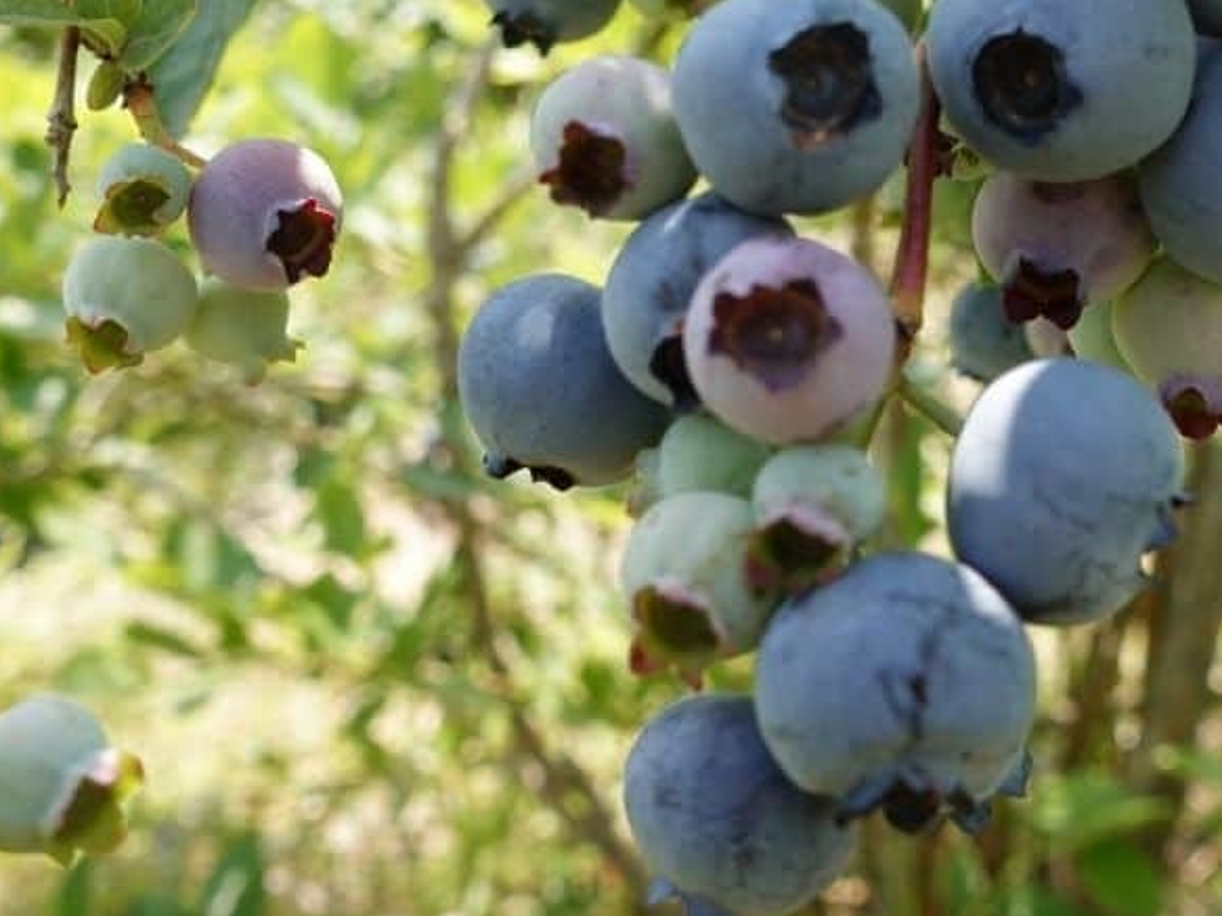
camera distance point (254,170) minus point (835,659) (mm): 49
the blueberry at pixel (898,690) depth estimate (mm): 125
viewer distance to point (875,724) (mm): 125
camera depth of point (799,527) (mm): 128
